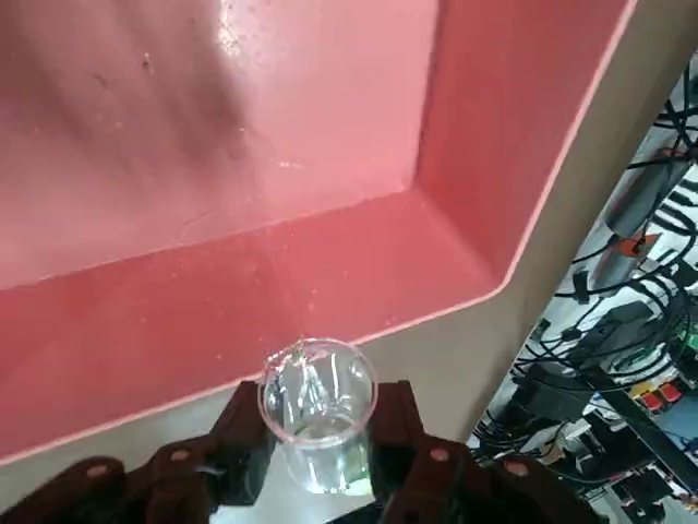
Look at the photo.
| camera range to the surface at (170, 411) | 39.5 cm |
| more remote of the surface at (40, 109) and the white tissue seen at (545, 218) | No white tissue in view |
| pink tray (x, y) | (469, 164) |
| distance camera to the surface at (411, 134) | 27.3 cm |
